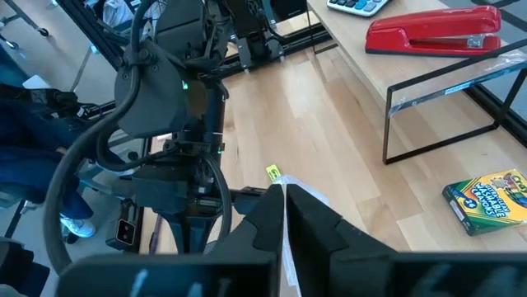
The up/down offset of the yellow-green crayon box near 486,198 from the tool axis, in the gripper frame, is 147 mm down.
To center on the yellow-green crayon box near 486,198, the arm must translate right.
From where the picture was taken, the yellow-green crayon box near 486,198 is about 382 mm away.
